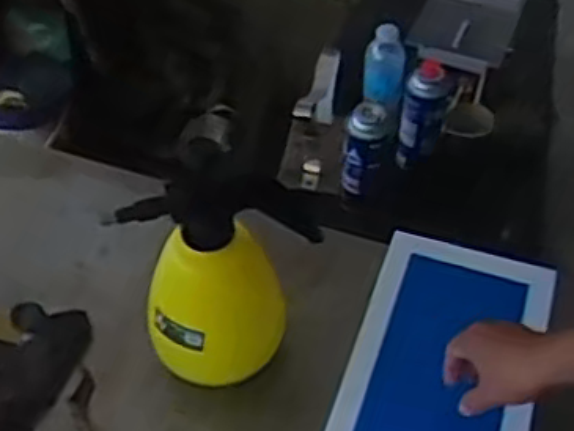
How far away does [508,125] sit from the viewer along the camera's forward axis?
1340mm

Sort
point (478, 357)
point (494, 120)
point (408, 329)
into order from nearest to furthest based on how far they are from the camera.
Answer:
point (478, 357) < point (408, 329) < point (494, 120)

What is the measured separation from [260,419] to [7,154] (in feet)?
1.535

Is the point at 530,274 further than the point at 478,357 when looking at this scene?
Yes

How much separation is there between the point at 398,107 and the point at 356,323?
45.2 centimetres

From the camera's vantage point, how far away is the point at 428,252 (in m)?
1.060

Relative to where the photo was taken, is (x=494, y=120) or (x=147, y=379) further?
(x=494, y=120)

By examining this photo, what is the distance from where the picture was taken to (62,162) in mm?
1118

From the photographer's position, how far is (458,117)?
130.9 cm

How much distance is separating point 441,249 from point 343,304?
15.1 centimetres

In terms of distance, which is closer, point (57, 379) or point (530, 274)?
point (57, 379)

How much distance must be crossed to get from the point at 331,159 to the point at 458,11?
0.406 meters

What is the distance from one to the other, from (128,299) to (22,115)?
0.937m

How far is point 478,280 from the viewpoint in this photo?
1053 mm

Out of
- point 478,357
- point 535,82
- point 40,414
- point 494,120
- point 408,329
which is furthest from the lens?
point 535,82

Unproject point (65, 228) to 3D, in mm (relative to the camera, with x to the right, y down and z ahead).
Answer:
(-270, 16, 1093)

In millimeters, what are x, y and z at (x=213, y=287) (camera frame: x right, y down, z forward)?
(-69, 67, 828)

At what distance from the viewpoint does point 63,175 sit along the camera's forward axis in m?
1.113

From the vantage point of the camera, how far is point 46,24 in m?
1.863

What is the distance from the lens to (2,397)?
3.013ft

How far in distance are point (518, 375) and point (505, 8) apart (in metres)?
1.006

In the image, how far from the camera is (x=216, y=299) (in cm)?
83.4

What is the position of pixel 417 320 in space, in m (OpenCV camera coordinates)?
(0.151, 0.121, 1.011)
